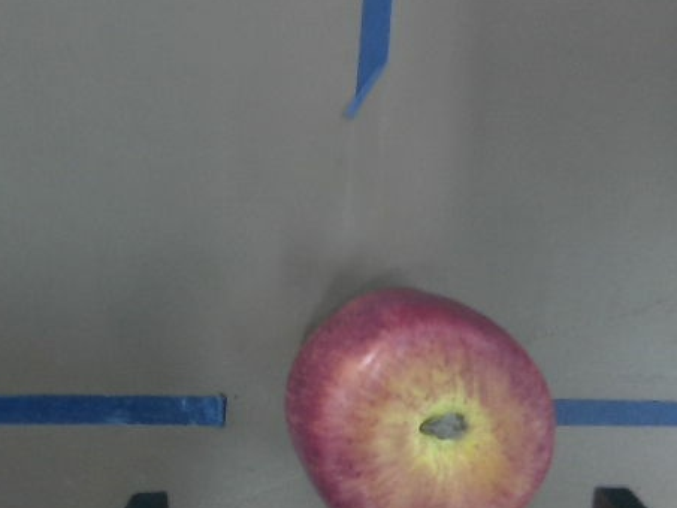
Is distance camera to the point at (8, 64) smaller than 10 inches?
Yes
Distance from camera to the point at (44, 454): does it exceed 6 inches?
Yes
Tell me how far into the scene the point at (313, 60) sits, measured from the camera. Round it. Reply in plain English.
9 inches from the camera.
